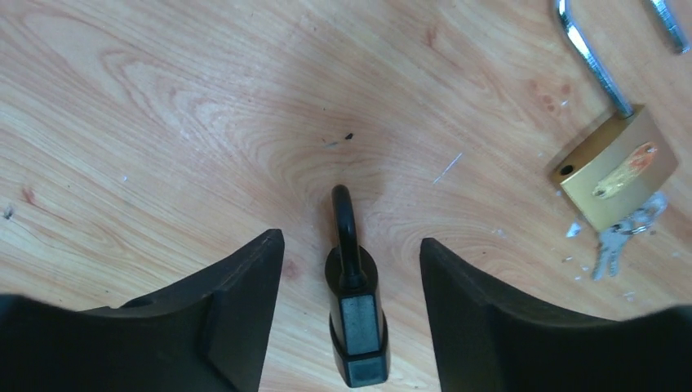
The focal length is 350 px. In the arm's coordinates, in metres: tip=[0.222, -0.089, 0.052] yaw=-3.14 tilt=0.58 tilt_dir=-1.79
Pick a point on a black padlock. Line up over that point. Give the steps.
Black padlock: pixel (357, 316)
Going straight down, the gripper lands at: (350, 243)
Offset right in the picture ≈ 0.003 m
Offset up in the picture ≈ -0.031 m
Picture right, in the arm's axes = (cos(yaw), sin(yaw)) = (cos(-3.14), sin(-3.14)) = (-1.000, -0.002)
Picture up, in the arm's axes = (-sin(yaw), cos(yaw)) = (0.002, -1.000)
Move = offset right × picture right + offset up × picture up = 0.003 × (-1.000, -0.002) + (-0.031) × (0.002, -1.000) = (-0.003, 0.031) m
New position = tip + move = (0.222, -0.089) + (-0.003, 0.031) = (0.219, -0.058) m
Length of the move = √((-0.003)² + 0.031²) = 0.031 m
Already lined up (within 0.02 m)? 0.031 ≥ 0.02, so no
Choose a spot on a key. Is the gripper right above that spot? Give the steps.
Key: pixel (614, 237)
Going straight down, the gripper lands at: (350, 243)
Offset right in the picture ≈ 0.169 m
Offset up in the picture ≈ -0.021 m
Picture right, in the arm's axes = (cos(yaw), sin(yaw)) = (cos(-3.14), sin(-3.14)) = (-1.000, -0.002)
Picture up, in the arm's axes = (-sin(yaw), cos(yaw)) = (0.002, -1.000)
Move = offset right × picture right + offset up × picture up = 0.169 × (-1.000, -0.002) + (-0.021) × (0.002, -1.000) = (-0.169, 0.021) m
New position = tip + move = (0.222, -0.089) + (-0.169, 0.021) = (0.053, -0.068) m
Length of the move = √((-0.169)² + 0.021²) = 0.170 m
Lined up (within 0.02 m)? 0.170 ≥ 0.02, so no
